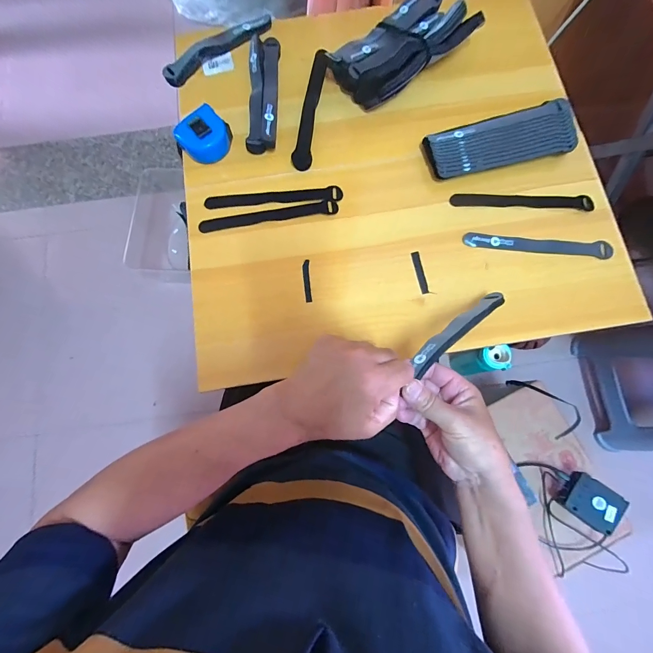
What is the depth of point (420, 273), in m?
0.446
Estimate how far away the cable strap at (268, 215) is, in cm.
47.1
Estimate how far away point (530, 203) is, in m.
0.467
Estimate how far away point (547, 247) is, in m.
0.449
